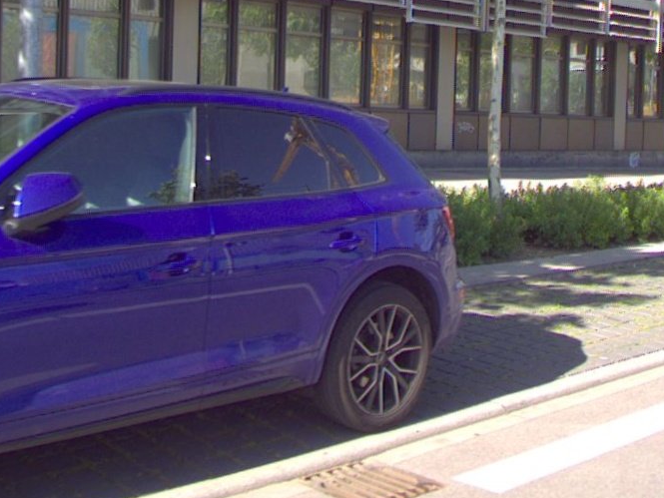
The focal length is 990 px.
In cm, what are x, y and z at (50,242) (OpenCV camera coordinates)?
(-107, -2, 369)

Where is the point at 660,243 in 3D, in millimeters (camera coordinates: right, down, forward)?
(3818, -92, 12036)

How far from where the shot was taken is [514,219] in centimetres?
1039

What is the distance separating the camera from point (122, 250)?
397cm

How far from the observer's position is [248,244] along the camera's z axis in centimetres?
438

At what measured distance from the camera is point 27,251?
361cm

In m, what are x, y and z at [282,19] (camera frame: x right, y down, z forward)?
(-1.05, -4.57, 20.16)

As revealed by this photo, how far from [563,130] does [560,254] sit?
55.1 feet

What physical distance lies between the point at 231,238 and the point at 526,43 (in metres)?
22.9

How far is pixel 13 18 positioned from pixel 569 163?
1600cm

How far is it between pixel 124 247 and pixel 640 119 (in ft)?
89.5

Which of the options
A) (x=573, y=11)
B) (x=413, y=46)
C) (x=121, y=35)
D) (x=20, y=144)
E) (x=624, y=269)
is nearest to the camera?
(x=20, y=144)

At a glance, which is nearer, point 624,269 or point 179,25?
point 624,269

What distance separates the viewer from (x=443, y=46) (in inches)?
916

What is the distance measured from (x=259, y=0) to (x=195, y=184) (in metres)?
16.5

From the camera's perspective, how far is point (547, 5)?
24125mm

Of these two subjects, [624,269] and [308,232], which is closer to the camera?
[308,232]

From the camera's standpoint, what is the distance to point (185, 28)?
60.4ft

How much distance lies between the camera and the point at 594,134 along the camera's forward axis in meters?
27.7

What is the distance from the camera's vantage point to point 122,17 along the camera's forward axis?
1758 centimetres

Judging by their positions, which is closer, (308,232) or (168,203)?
(168,203)

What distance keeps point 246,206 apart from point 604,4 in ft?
75.9

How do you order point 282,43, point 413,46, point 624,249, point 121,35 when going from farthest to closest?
point 413,46, point 282,43, point 121,35, point 624,249
